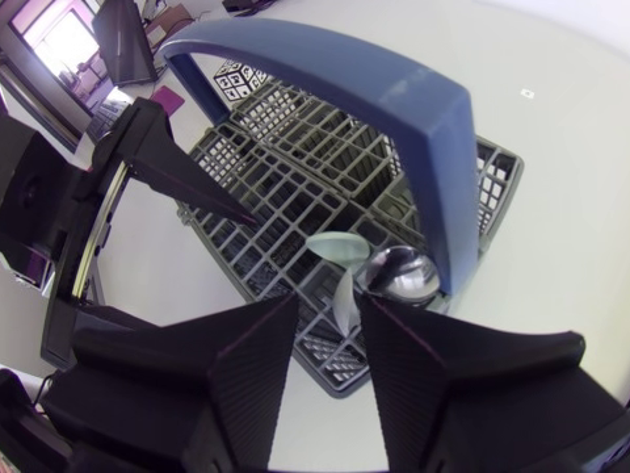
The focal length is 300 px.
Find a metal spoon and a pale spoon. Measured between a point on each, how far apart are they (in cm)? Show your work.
Metal spoon: at (400, 275), depth ≈ 11.8 cm
Pale spoon: at (343, 250), depth ≈ 12.6 cm
Difference in the image plane ≈ 2.5 cm
Depth difference = 12.6 − 11.8 = 0.8 cm
Straight-line distance = √(difference in the image plane² + depth difference²) = √(2.5² + 0.8²) = 2.6 cm
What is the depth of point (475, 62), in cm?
34.7
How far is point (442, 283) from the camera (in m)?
0.107
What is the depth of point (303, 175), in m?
0.171
